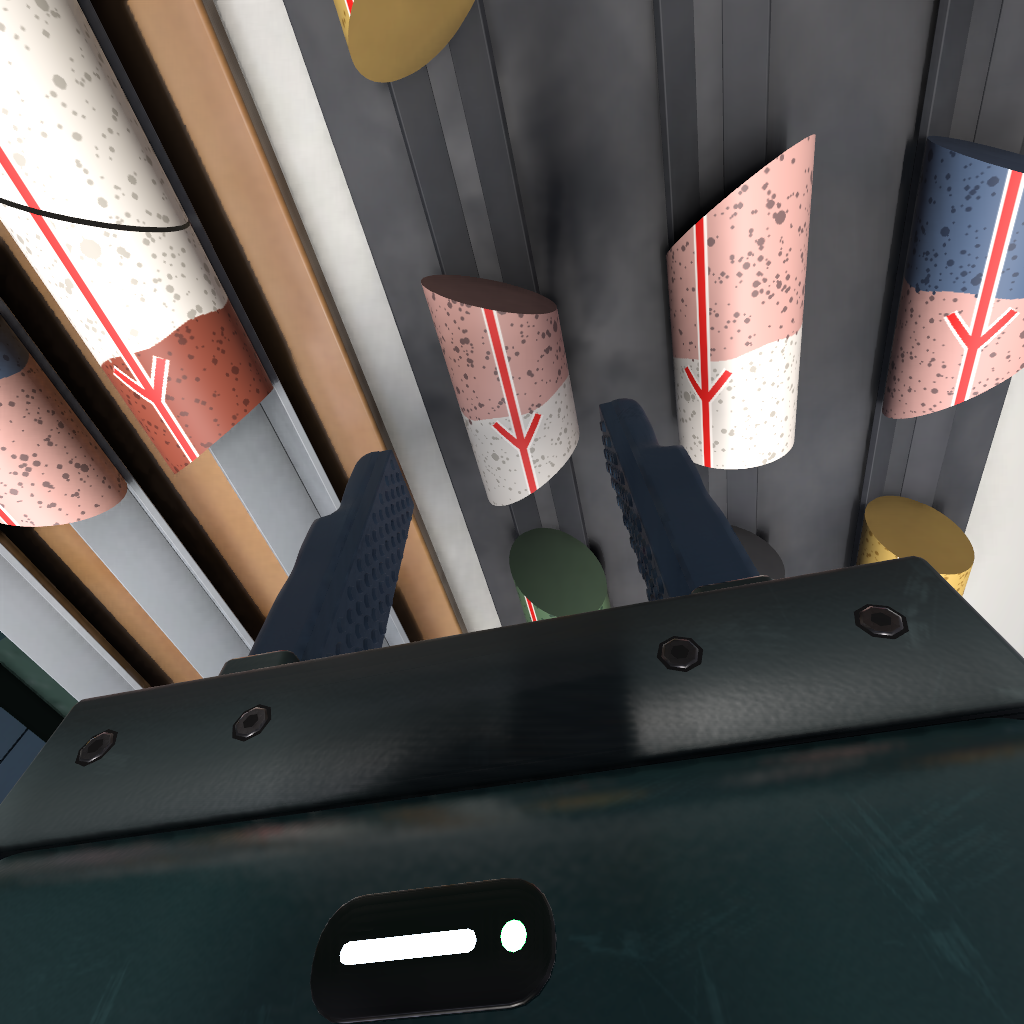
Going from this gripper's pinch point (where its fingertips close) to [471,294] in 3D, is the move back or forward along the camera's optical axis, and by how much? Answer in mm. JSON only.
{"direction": "forward", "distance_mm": 23}

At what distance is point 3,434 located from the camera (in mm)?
173

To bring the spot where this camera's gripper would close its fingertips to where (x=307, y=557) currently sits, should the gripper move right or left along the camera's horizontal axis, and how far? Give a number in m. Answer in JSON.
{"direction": "left", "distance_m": 0.040}

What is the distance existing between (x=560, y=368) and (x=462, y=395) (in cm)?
3.5

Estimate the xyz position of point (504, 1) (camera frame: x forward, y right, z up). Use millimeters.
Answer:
(156, -2, 148)

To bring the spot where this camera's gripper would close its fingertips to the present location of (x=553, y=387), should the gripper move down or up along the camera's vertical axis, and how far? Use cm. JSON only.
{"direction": "up", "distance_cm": 2.7}

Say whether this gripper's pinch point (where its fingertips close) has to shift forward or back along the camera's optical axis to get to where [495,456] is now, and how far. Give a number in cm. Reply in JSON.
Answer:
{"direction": "forward", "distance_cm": 4.4}

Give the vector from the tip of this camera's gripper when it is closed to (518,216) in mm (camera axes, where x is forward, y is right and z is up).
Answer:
(30, 5, 84)

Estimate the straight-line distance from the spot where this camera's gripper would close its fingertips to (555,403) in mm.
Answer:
45

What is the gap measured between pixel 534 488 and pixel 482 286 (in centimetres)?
7.3

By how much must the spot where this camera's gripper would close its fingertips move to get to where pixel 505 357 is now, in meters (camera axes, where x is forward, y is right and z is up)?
(0.020, 0.001, 0.034)

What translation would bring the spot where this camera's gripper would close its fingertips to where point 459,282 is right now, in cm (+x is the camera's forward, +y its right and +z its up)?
(3.3, -1.5, 6.3)

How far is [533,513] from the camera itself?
0.842ft

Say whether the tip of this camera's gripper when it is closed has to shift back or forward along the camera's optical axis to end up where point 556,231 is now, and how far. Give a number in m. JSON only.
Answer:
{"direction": "forward", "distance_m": 0.038}

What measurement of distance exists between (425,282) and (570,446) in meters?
0.075

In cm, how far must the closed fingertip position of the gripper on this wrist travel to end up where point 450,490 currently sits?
10.7

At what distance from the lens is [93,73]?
13.1 centimetres

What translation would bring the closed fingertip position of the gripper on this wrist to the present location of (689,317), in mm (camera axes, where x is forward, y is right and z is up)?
(24, 61, 48)

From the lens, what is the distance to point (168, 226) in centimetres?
14.8

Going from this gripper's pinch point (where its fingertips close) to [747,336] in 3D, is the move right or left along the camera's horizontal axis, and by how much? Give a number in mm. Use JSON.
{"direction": "right", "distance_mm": 77}
